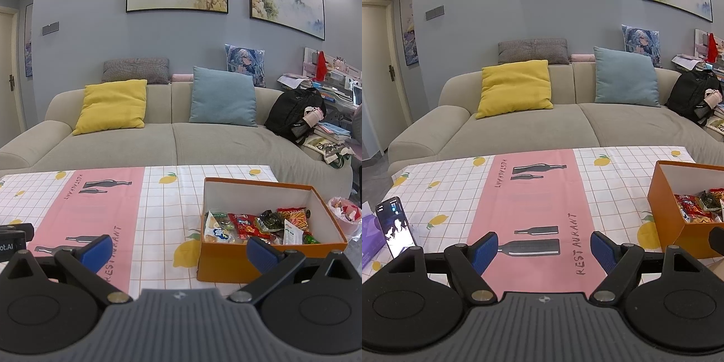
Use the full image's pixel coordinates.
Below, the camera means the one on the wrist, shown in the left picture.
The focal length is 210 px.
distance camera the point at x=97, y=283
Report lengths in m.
0.060 meters
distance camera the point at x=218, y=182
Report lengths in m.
0.490 meters
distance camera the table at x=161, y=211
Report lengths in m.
0.559 meters
